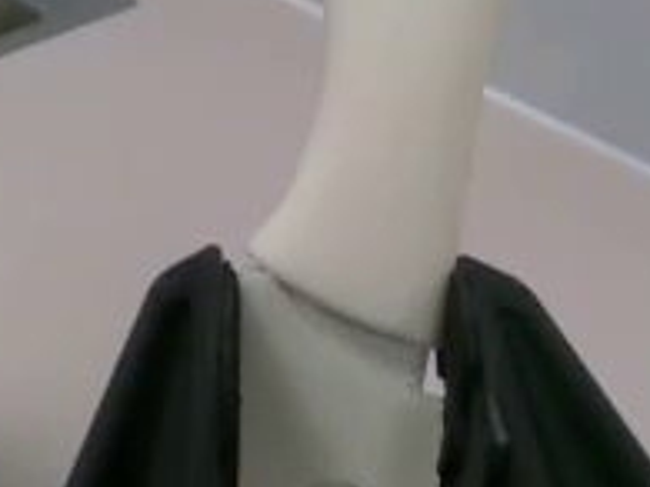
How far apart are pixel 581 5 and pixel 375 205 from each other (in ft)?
1.794

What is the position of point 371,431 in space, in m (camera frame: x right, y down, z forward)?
(0.005, 0.021, 0.119)

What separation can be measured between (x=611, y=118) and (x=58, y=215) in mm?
317

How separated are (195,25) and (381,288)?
2.011 feet

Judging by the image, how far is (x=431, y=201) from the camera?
113 mm

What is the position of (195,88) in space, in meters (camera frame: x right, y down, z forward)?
(-0.079, -0.090, 0.644)

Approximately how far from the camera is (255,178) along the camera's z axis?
1.890 feet

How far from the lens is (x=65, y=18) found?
0.717 metres

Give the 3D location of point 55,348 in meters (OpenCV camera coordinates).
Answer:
(-0.124, 0.048, 0.485)

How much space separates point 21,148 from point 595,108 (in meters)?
0.330

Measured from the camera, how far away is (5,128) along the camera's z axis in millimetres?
625

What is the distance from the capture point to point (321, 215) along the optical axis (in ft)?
0.372

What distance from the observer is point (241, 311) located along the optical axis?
116 millimetres

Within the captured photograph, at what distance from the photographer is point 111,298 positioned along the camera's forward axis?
20.03 inches

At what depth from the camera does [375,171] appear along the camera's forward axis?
0.368 ft

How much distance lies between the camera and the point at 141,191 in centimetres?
57.1
